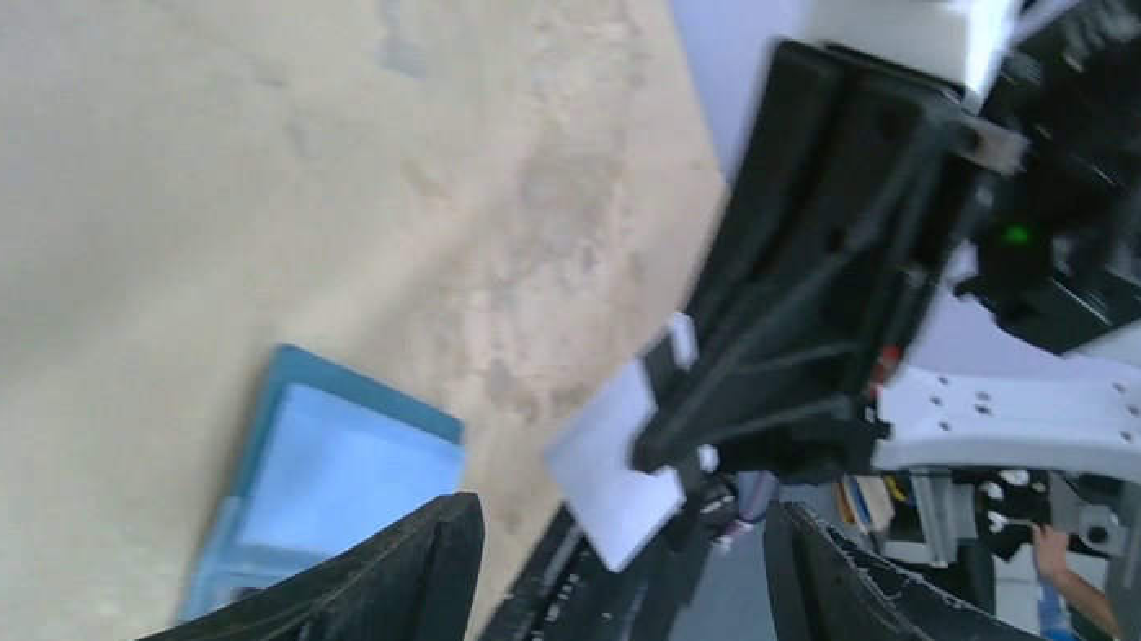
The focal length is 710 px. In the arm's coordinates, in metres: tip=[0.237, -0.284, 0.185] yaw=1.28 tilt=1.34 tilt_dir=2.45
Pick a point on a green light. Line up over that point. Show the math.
Green light: pixel (1017, 234)
Spot straight below the gripper: (186, 535)
Offset right in the image ≈ 0.169 m
Offset up in the image ≈ 0.124 m
Image right, in the arm's axes = (cos(yaw), sin(yaw)) = (cos(1.28), sin(1.28)) = (0.287, 0.958)
Image up, in the arm's axes = (-sin(yaw), cos(yaw)) = (-0.958, 0.287)
Move = offset right * image right + offset up * image up = 0.169 * (0.287, 0.958) + 0.124 * (-0.958, 0.287) = (-0.070, 0.197) m
New position = tip + move = (0.237, -0.284) + (-0.070, 0.197) = (0.167, -0.087) m
Distance to move = sqrt((-0.070)^2 + 0.197^2) = 0.209 m
Already lined up (within 0.02 m)? 0.209 >= 0.02, so no
